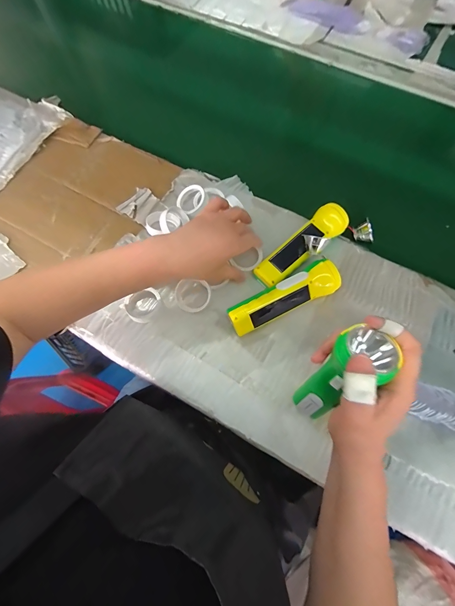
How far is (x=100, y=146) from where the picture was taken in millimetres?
530

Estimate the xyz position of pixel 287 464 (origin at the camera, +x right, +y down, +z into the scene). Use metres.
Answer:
(0.077, 0.209, 0.361)

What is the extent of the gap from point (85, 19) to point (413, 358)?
133.7 centimetres

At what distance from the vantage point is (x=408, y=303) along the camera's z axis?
41.6cm

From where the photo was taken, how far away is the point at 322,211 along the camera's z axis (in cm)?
43.2

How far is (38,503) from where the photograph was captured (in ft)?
0.578

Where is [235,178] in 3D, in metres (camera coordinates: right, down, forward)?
(0.014, -0.223, 0.500)

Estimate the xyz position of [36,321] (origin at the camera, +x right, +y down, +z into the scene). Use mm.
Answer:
(-202, 19, 297)

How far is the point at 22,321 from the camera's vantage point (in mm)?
290

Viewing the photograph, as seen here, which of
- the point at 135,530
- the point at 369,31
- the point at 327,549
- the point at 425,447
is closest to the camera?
the point at 135,530

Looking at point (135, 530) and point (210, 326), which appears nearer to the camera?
point (135, 530)

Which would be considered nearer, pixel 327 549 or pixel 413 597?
pixel 327 549

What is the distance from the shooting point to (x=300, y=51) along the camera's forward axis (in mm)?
622

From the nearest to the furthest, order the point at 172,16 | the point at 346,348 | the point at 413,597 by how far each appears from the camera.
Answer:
1. the point at 346,348
2. the point at 413,597
3. the point at 172,16

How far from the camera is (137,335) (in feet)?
1.330

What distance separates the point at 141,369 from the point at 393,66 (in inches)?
31.35

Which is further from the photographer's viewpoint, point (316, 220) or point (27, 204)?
point (27, 204)

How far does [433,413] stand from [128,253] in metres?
0.429

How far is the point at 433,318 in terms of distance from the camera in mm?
414

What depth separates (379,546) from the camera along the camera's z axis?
250 millimetres

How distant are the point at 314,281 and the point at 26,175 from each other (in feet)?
1.768

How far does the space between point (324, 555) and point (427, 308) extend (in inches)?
13.53

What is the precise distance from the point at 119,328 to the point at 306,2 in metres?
0.870
